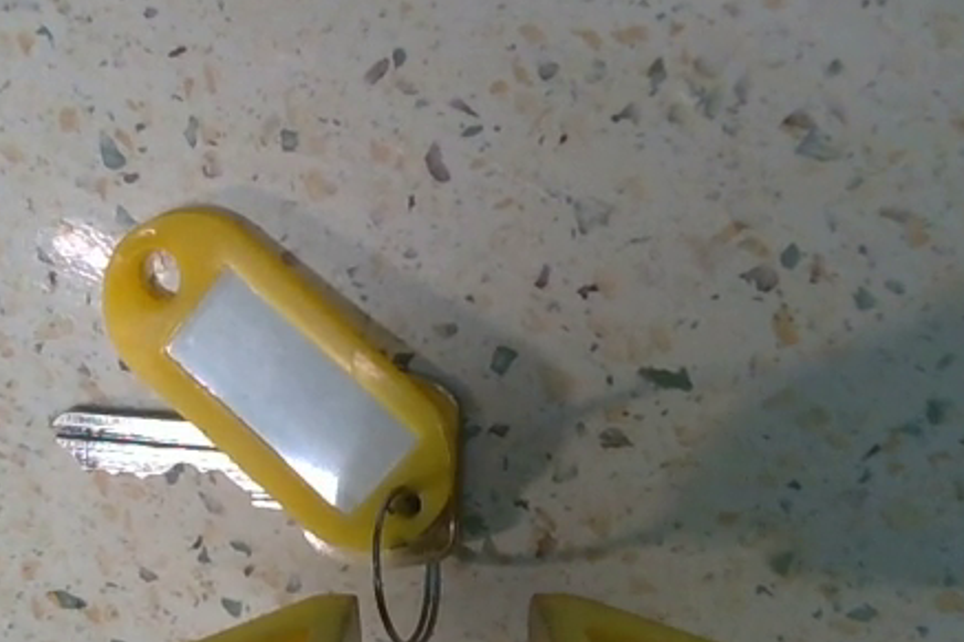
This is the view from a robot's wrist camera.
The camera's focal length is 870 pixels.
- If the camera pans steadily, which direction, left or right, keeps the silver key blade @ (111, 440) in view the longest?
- left
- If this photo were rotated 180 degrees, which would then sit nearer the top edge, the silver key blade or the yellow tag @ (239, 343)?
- the silver key blade
